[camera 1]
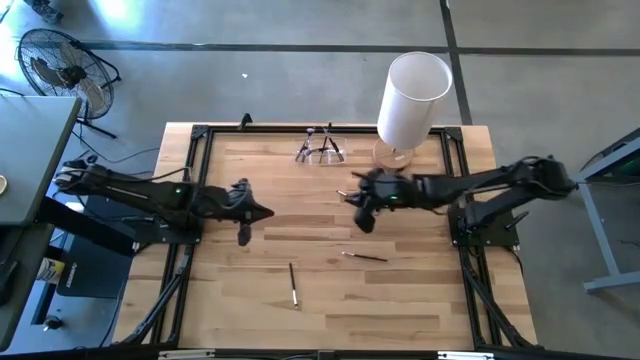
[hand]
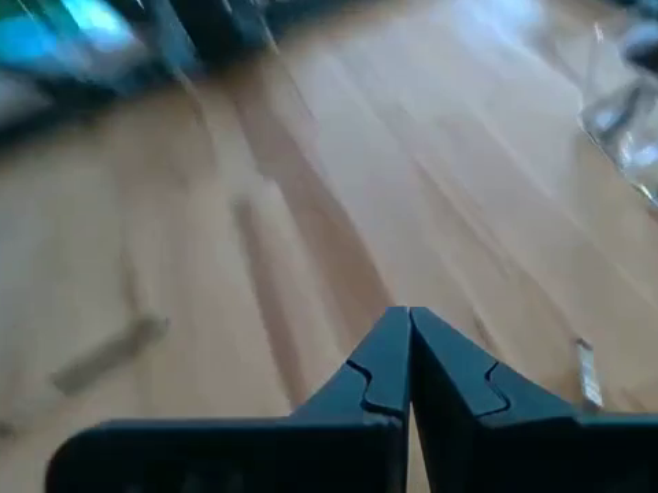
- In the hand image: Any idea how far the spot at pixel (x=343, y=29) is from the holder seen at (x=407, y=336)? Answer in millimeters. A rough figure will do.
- 494 millimetres
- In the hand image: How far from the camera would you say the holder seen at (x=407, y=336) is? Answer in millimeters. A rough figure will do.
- 85 millimetres
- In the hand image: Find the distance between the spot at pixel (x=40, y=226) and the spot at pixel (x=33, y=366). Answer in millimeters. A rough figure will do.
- 154 millimetres
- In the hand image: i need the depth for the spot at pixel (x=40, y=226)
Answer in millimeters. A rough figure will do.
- 451 millimetres
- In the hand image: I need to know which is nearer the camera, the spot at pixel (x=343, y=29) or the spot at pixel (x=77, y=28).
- the spot at pixel (x=343, y=29)
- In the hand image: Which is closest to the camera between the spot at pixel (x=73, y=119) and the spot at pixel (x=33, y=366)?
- the spot at pixel (x=33, y=366)
